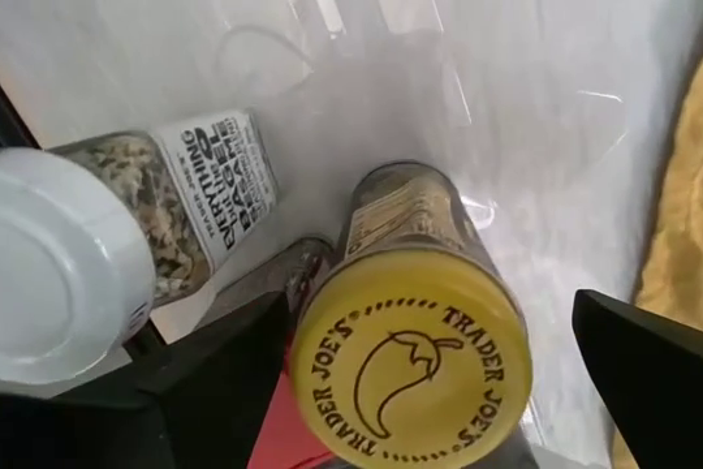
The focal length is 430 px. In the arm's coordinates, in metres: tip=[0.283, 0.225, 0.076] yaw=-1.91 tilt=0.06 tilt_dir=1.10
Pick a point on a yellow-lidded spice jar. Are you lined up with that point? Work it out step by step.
Yellow-lidded spice jar: pixel (412, 352)
Spot straight below the gripper: (436, 308)
Gap right in the picture ~ -0.006 m
Gap up in the picture ~ 0.006 m (as if seen from straight overhead; perspective puts the point's pixel below the landing spot)
Picture right, in the arm's axes = (cos(yaw), sin(yaw)) = (cos(-1.91), sin(-1.91)) = (-0.333, -0.943)
Picture up, in the arm's axes = (-sin(yaw), cos(yaw)) = (0.943, -0.333)
Move = gap right * picture right + gap up * picture up = -0.006 * (-0.333, -0.943) + 0.006 * (0.943, -0.333) = (0.008, 0.004) m
Goal = tip + move = (0.283, 0.225) + (0.008, 0.004) = (0.291, 0.229) m
Length of the move = sqrt(0.008**2 + 0.004**2) = 0.009 m
Lined up (within 0.02 m)? 0.009 < 0.02, so yes
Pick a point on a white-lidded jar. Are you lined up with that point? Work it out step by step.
White-lidded jar: pixel (50, 261)
Spot straight below the gripper: (436, 308)
Gap right in the picture ~ -0.072 m
Gap up in the picture ~ 0.024 m
Picture right, in the arm's axes = (cos(yaw), sin(yaw)) = (cos(-1.91), sin(-1.91)) = (-0.333, -0.943)
Picture up, in the arm's axes = (-sin(yaw), cos(yaw)) = (0.943, -0.333)
Move = gap right * picture right + gap up * picture up = -0.072 * (-0.333, -0.943) + 0.024 * (0.943, -0.333) = (0.047, 0.060) m
Goal = tip + move = (0.283, 0.225) + (0.047, 0.060) = (0.330, 0.285) m
Length of the move = sqrt(0.047**2 + 0.060**2) = 0.076 m
Lined up (within 0.02 m)? 0.076 >= 0.02, so no
